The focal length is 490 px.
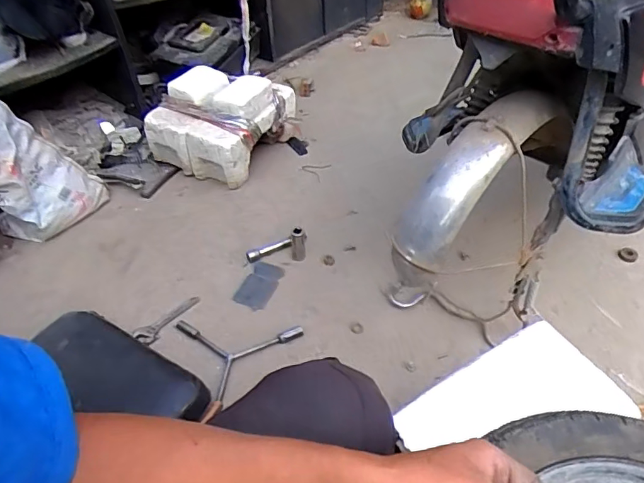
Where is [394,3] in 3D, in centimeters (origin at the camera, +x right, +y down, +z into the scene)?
(34.1, -111.4, 229.1)

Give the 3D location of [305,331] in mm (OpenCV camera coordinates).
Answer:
(-30, 165, 899)

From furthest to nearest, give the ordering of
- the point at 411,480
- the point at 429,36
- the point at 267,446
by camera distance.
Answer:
the point at 429,36
the point at 267,446
the point at 411,480

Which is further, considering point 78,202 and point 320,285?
point 78,202

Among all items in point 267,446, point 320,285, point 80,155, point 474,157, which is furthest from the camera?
point 80,155

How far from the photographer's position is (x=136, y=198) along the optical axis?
117.9 cm

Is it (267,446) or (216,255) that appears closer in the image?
(267,446)

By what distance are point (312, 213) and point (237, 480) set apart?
2.714 ft

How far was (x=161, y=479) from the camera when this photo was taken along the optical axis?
0.347m

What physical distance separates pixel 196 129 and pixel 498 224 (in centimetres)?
71.3

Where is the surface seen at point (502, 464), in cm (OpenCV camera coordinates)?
(12.9, 16.0, 35.0)

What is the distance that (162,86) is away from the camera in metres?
1.414

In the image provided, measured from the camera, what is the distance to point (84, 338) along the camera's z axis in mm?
816

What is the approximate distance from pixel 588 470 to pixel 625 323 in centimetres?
57.8

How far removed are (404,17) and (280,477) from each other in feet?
7.180

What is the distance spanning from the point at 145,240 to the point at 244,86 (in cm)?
45.7

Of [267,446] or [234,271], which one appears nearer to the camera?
[267,446]

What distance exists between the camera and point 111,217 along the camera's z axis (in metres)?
1.151

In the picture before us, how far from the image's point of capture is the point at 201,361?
855mm

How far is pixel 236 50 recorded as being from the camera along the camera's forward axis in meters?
1.526

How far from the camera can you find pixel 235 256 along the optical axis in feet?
3.390

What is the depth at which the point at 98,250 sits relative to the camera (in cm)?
108.1

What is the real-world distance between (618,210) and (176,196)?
0.915 m
